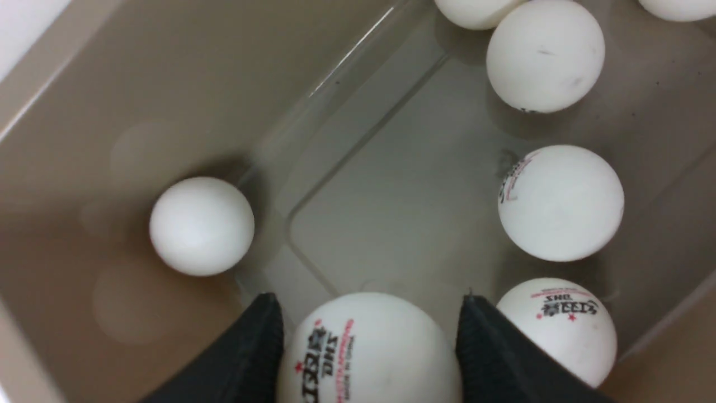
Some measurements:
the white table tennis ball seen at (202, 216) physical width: 3.8 cm
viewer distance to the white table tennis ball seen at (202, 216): 18.7 cm
